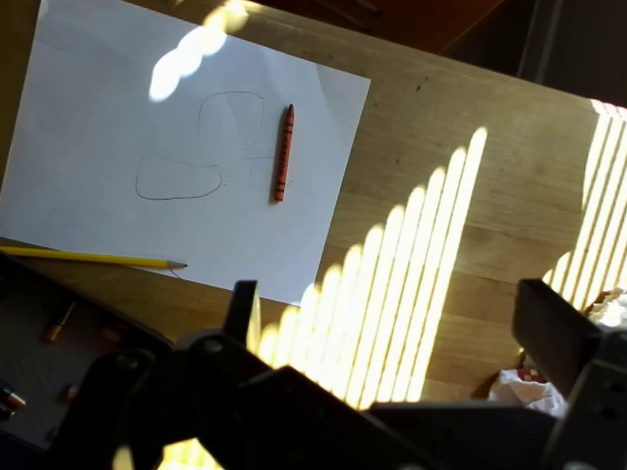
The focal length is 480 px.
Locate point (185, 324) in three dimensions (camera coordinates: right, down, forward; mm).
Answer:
(-116, 82, 431)

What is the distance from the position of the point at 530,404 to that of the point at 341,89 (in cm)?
34.7

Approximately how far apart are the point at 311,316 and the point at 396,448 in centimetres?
38.3

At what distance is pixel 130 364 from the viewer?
0.104 meters

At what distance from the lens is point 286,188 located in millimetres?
438

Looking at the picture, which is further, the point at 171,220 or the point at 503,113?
the point at 503,113

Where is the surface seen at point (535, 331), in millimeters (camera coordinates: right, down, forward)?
(68, 30, 149)

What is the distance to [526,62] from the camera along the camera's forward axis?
132.6 cm

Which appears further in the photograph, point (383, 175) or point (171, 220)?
point (383, 175)

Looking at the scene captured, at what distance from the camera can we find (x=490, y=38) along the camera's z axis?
1.317m

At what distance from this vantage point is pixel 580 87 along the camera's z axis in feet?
4.083

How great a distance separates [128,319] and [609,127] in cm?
49.5

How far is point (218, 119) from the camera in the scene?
0.420 meters

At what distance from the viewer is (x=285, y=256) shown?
1.458 ft

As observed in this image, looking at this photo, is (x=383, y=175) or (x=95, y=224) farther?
(x=383, y=175)

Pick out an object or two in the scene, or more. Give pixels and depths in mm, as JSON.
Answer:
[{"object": "orange-red crayon", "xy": [283, 154], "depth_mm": 431}, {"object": "white paper sheet", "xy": [86, 130], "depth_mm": 401}, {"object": "yellow pencil", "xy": [93, 258], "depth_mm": 408}]

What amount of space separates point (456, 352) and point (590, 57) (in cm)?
108.8

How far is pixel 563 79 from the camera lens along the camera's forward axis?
126.9 centimetres
